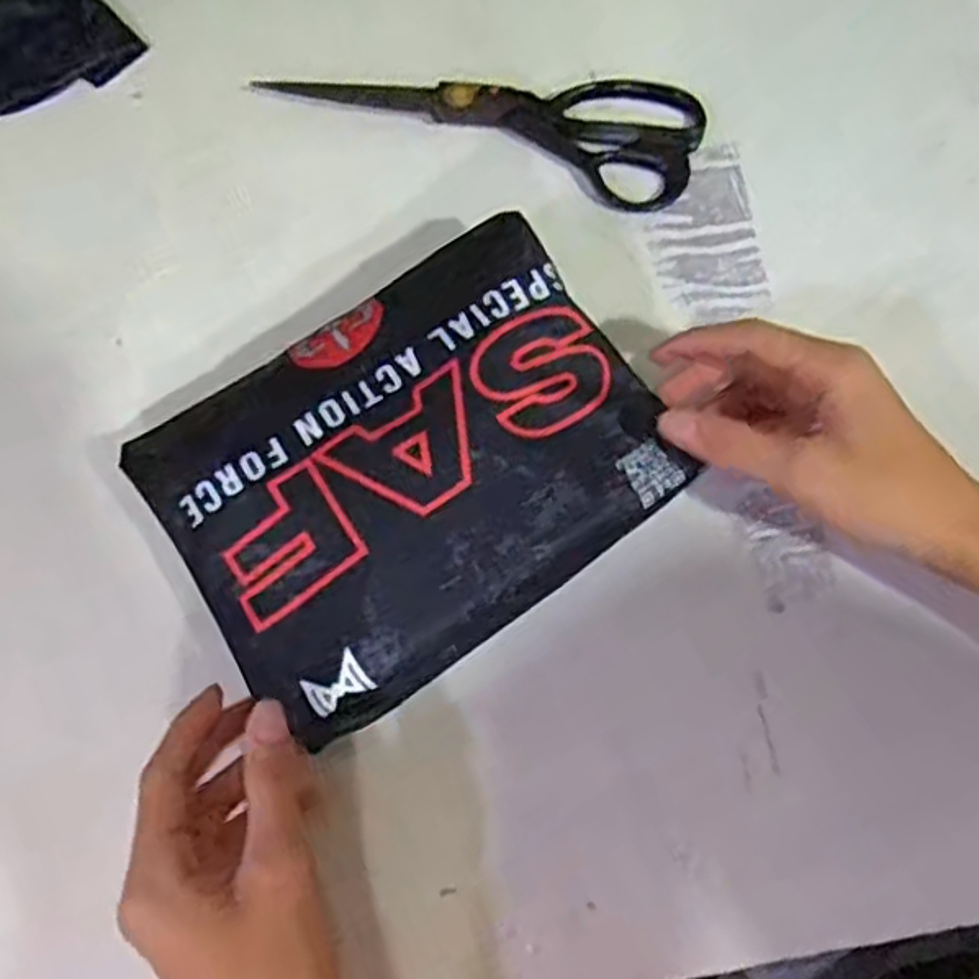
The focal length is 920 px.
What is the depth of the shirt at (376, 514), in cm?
39.4
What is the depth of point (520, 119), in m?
0.499
